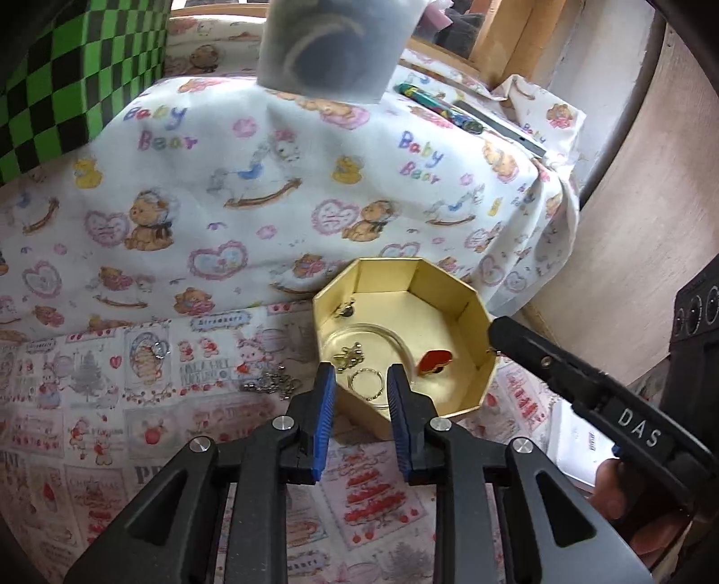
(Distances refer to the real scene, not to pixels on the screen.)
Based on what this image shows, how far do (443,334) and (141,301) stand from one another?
227mm

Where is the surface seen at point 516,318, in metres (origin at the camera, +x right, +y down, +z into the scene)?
(0.229, 0.027, 0.352)

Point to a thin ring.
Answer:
[367,383]

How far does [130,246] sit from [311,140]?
0.367ft

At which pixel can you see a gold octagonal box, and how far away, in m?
(454, 288), 0.206 m

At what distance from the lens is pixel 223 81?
96 millimetres

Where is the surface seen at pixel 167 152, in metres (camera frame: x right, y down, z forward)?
(-0.082, -0.064, 0.086)

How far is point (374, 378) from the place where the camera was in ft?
0.595

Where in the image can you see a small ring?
[160, 349]

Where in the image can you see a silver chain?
(270, 384)

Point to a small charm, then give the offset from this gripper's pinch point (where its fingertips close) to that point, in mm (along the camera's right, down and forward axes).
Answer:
(345, 310), offset (-9, -27, 76)

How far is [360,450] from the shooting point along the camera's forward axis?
0.153 metres

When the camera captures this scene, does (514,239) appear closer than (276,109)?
No

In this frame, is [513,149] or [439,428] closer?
[439,428]

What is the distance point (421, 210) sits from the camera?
0.567ft

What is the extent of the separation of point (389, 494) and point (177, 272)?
18.7cm

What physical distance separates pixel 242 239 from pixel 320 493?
153 mm

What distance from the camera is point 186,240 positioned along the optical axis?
0.128 metres

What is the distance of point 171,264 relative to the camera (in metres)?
0.134

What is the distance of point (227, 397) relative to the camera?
5.92 inches

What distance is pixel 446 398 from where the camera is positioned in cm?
18.0

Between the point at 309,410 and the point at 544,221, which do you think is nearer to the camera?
the point at 309,410
